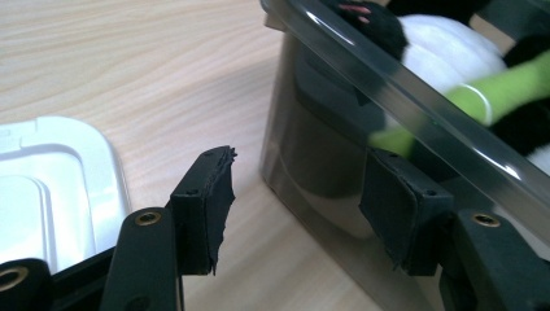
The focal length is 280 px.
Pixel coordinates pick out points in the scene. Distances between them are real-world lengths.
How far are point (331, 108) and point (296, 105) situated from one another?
3.1cm

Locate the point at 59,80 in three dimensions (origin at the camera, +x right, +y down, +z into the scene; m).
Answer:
(-0.157, -0.054, 0.203)

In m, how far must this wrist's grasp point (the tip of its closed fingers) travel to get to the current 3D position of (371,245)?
0.061

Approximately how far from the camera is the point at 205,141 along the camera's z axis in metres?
0.204

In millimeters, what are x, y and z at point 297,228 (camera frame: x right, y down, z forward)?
(15, 48, 184)

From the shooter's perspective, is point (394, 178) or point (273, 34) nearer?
point (394, 178)

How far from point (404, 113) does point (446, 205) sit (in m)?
0.027

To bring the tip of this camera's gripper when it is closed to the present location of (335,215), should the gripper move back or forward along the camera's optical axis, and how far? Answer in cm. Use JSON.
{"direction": "forward", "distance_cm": 4.3}

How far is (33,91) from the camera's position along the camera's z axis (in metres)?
0.193

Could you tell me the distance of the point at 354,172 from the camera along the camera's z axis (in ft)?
0.389

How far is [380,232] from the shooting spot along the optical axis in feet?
0.295

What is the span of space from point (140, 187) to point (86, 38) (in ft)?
0.490

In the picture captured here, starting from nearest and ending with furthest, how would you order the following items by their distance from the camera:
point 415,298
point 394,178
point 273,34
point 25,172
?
point 394,178 < point 415,298 < point 25,172 < point 273,34

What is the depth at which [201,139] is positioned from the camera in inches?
8.04

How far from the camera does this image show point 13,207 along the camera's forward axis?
14.9 centimetres

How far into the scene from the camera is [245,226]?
177 millimetres

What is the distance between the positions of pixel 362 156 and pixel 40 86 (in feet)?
0.733

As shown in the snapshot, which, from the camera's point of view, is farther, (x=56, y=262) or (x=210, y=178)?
(x=56, y=262)

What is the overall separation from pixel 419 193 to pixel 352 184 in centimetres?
5.3

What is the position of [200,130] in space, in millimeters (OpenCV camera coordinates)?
(-55, -19, 208)

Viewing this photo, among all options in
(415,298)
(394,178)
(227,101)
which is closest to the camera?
(394,178)

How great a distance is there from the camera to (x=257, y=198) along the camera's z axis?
0.621 ft

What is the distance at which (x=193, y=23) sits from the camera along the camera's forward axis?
0.275 meters

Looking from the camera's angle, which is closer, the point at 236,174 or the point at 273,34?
the point at 236,174

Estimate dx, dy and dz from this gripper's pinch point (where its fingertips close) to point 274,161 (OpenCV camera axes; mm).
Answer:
(-10, -4, 60)

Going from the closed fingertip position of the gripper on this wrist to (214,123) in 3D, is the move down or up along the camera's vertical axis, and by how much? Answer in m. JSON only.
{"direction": "up", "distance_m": 0.032}

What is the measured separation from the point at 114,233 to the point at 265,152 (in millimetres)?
95
